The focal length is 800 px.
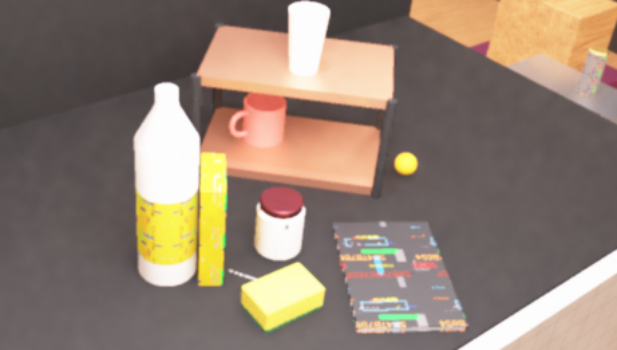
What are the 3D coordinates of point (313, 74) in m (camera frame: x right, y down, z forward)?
(0.009, -0.172, 1.361)

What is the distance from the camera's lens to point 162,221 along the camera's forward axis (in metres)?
1.117

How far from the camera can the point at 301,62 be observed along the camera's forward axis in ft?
4.392

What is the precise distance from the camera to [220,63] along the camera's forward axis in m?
1.362

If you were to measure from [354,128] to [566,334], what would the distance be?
2.584 feet

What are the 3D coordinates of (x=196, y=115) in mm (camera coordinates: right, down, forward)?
(-193, -101, 1356)

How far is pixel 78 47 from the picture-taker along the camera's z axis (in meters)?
1.501

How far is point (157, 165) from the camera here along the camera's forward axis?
106.2 centimetres

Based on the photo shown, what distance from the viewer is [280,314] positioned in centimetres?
112.5

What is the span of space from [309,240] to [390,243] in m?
0.130

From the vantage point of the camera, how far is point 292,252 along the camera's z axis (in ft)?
4.111

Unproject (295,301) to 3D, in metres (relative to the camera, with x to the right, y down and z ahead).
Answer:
(-0.019, 0.178, 1.133)

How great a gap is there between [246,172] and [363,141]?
24.9 centimetres

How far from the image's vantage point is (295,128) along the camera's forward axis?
1550mm

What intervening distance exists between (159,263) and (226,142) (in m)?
0.380

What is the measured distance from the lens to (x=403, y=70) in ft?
6.006
